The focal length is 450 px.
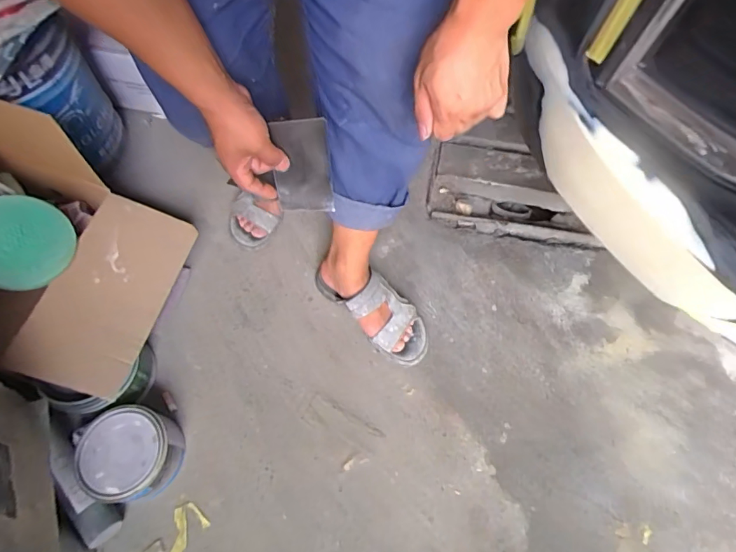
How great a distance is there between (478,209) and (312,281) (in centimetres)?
41.2

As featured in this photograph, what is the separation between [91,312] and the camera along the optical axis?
69.7 cm

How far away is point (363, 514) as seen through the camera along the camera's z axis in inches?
28.08

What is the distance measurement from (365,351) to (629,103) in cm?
55.6

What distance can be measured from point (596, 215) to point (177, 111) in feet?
1.73

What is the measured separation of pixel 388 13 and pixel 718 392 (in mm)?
860

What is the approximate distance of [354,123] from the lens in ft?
1.88

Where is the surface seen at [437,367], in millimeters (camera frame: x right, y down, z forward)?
(128, 169, 826)

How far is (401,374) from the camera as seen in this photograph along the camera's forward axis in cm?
81.4

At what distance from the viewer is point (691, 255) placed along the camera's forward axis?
1.511 feet

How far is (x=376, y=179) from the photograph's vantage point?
638 mm

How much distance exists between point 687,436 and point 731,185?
534 millimetres

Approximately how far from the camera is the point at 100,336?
26.81 inches

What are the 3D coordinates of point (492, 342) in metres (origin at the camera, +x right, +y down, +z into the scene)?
(0.232, 0.125, 0.846)

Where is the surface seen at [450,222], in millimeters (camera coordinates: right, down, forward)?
(178, -117, 975)

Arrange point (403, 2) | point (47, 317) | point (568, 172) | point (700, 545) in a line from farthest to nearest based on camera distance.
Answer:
point (700, 545), point (47, 317), point (568, 172), point (403, 2)

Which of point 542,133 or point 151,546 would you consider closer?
point 542,133

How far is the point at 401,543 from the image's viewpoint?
0.69 m

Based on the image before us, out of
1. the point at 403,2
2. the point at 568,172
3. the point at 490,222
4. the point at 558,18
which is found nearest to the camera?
the point at 403,2

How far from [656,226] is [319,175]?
39.2 cm

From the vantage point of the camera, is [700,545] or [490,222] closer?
[700,545]

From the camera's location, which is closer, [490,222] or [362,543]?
[362,543]

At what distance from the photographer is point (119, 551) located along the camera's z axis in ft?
2.23
